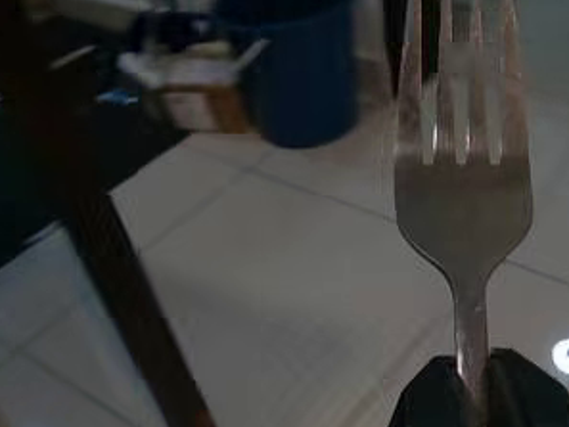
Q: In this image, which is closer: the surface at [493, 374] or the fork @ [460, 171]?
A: Should be the surface at [493, 374].
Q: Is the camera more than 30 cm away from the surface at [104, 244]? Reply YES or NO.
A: YES
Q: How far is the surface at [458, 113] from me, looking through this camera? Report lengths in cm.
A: It's roughly 13.8 cm from the lens.
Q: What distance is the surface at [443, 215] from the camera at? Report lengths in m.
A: Around 0.124 m.
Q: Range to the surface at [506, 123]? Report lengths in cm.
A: Somewhere near 13.5 cm.
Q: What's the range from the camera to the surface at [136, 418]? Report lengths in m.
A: The surface at [136, 418] sits about 1.074 m away.
